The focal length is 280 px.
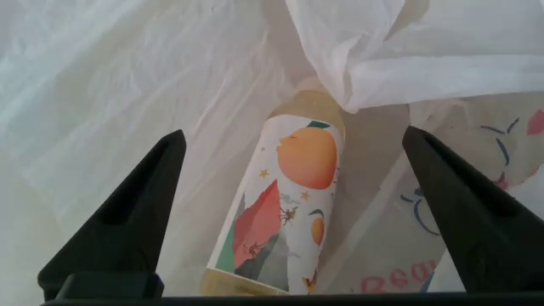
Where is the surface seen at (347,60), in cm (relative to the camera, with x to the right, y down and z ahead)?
(4.8, -5.8, 17.9)

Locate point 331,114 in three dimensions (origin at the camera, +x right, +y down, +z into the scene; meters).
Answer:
(0.041, -0.025, 0.191)

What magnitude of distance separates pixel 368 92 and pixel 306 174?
0.063m

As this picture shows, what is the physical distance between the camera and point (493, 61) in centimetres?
12.6

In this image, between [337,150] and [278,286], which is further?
[337,150]

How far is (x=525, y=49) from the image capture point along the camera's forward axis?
0.117 meters

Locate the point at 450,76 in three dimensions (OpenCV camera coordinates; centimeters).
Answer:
(8.9, -3.7, 13.9)

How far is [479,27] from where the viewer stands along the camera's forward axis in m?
0.133

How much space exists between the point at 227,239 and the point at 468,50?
0.156 m

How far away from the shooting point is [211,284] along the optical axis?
0.139 m

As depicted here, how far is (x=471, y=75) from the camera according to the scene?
133mm

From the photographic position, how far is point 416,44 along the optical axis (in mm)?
159

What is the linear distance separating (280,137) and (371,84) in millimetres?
64

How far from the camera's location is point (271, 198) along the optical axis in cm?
15.6

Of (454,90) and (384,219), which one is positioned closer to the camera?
(454,90)

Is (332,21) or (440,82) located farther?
(332,21)

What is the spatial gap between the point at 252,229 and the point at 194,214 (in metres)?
0.087

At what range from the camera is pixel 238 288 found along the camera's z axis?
0.438 ft

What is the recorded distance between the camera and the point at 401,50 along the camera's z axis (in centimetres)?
16.3
